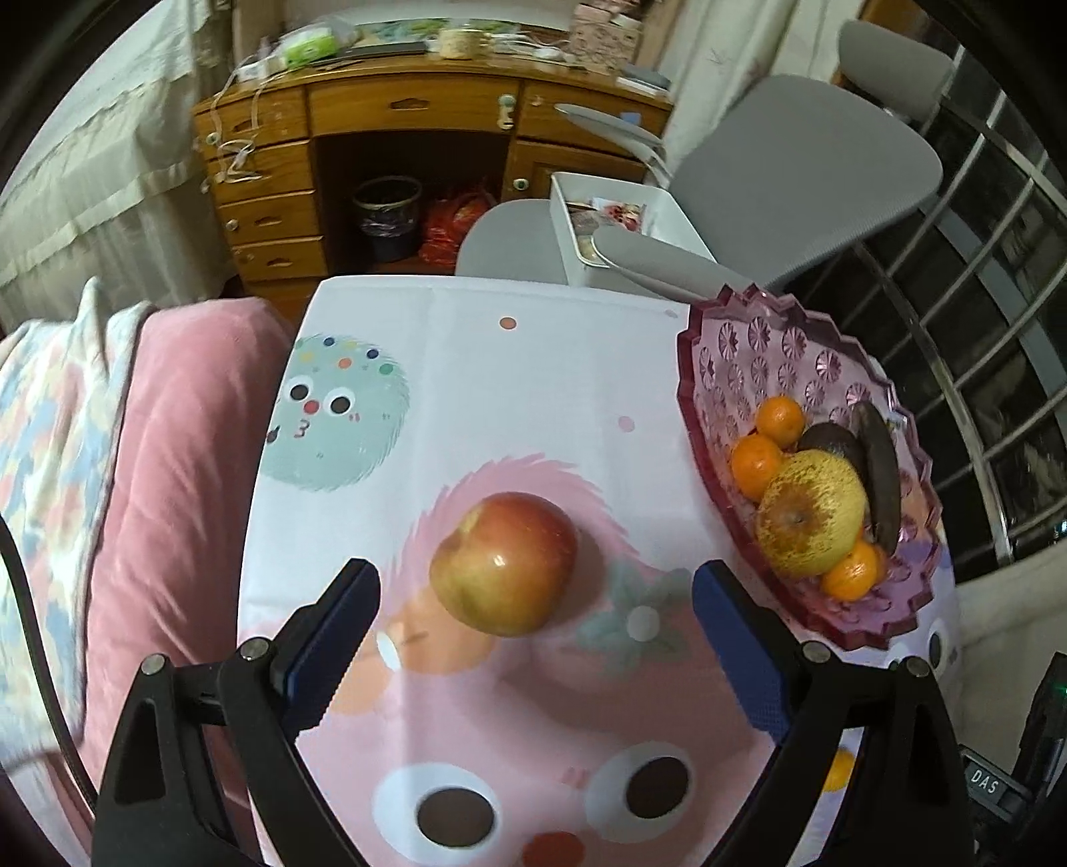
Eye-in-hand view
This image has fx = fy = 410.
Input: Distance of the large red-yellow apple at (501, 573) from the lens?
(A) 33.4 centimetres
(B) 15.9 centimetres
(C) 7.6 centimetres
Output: (B)
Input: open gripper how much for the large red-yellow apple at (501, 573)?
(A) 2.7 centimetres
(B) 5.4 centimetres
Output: (B)
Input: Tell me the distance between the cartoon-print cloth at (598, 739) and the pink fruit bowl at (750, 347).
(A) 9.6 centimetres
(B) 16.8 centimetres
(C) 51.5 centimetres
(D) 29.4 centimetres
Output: (D)
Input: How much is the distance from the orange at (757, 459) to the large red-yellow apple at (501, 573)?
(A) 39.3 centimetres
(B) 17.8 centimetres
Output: (B)
